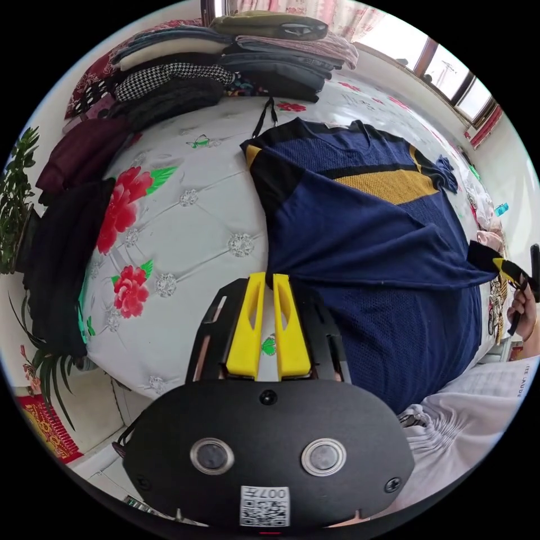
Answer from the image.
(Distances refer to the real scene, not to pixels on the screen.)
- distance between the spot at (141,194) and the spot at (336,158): 34 centimeters
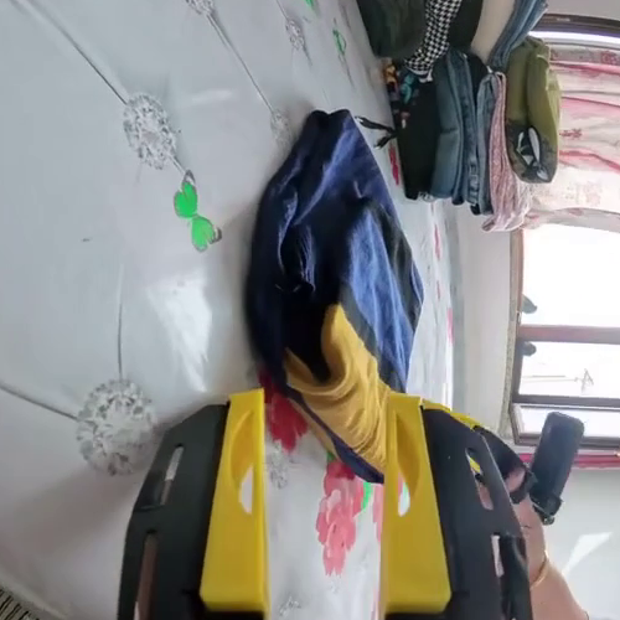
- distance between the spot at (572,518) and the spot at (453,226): 185 centimeters
